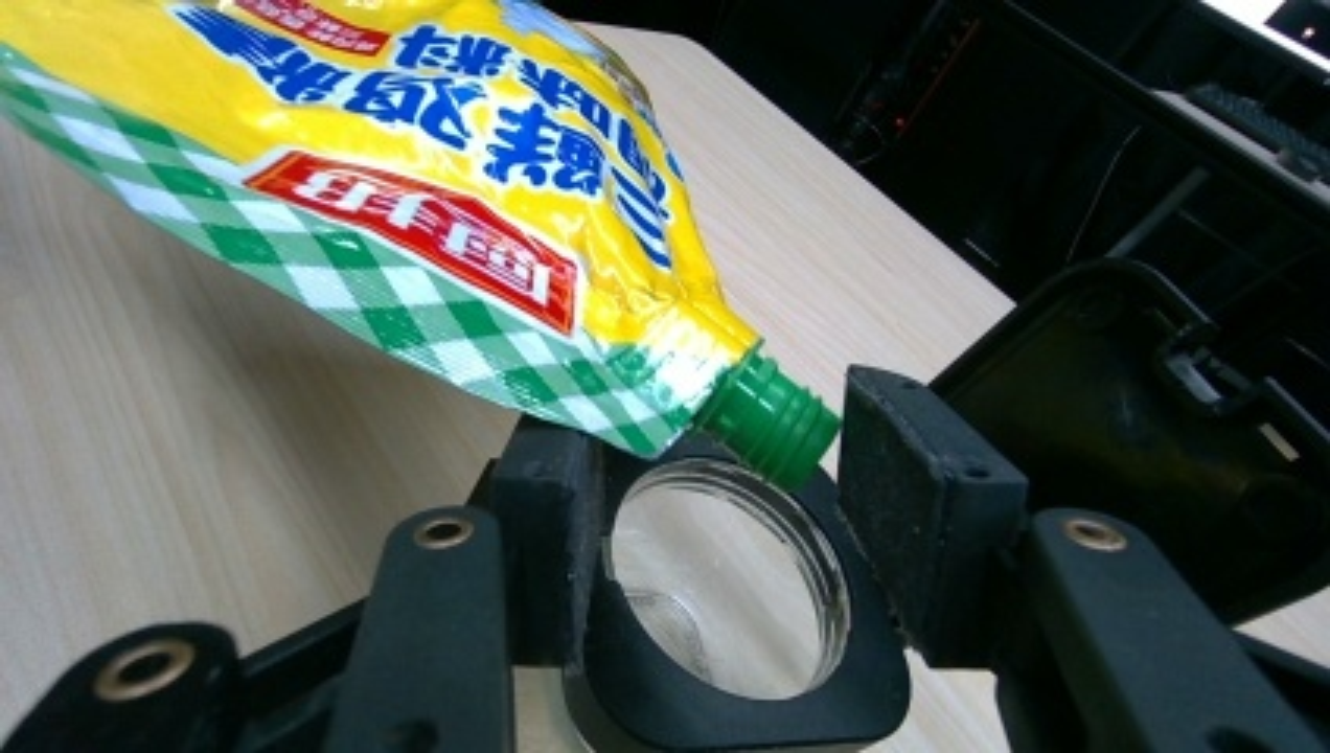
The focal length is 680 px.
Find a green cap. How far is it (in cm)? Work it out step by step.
Position in the image: (770, 418)
Endpoints: (722, 384), (821, 460)
Apparent span = sqrt((821 - 722)^2 + (460 - 384)^2) = 125 px
True span: about 1.9 cm
Depth = focal length * true span / apparent span = 680 * 1.9 / 125 = 10.3 cm
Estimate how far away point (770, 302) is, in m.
0.388
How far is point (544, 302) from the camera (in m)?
0.089
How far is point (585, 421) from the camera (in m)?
0.087
